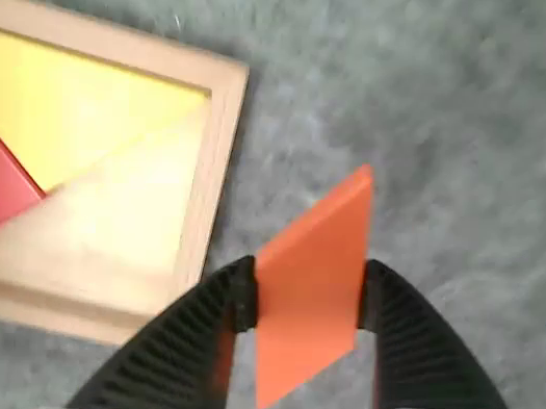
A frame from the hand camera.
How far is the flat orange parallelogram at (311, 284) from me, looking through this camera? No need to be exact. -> 0.12 m
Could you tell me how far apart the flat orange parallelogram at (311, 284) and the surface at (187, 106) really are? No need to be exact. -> 0.08 m
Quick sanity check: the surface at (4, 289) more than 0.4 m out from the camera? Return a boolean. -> false
